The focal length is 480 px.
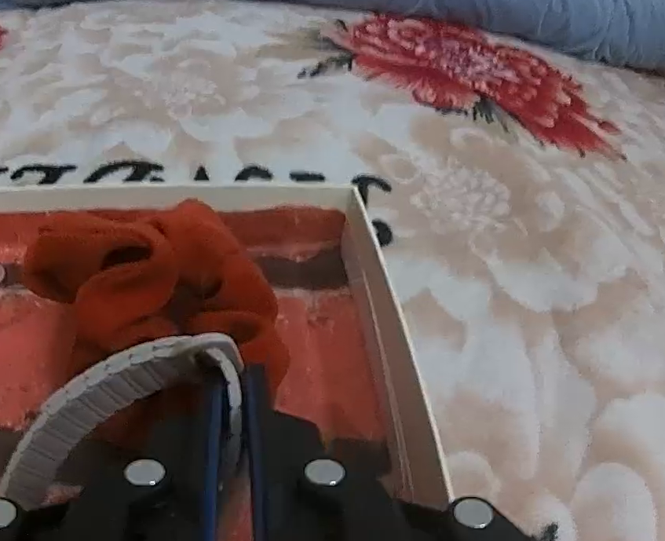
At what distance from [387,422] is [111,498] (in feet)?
0.358

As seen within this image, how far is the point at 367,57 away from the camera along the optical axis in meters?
0.388

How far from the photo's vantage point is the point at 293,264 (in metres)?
0.206

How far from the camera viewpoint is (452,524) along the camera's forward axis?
6.7 centimetres

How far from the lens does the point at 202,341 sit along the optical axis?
0.113 m

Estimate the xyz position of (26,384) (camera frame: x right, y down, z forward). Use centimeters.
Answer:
(-10.6, 4.2, 14.3)

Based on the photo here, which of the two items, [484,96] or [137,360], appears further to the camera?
[484,96]

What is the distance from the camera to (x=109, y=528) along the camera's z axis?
2.25 inches

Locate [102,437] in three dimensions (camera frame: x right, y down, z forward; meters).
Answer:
(-0.072, 0.056, 0.137)

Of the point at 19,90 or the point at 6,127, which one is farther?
the point at 19,90

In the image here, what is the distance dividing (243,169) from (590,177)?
0.234 m

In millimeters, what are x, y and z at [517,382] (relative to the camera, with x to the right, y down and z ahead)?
(77, 45, 185)

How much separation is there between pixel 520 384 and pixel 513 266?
2.54 inches

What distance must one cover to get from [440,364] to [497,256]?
7.2 cm

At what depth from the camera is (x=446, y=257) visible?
22.8cm

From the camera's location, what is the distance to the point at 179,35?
0.378 meters

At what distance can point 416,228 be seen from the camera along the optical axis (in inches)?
9.43

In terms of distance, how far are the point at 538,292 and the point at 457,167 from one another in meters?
0.094

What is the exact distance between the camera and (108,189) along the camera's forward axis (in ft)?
0.578

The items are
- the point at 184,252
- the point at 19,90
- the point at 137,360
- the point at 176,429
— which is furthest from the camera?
the point at 19,90

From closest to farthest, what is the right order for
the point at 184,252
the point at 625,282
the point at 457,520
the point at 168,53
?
1. the point at 457,520
2. the point at 184,252
3. the point at 625,282
4. the point at 168,53

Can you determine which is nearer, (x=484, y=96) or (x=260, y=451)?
(x=260, y=451)

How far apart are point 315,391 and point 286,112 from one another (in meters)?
0.190
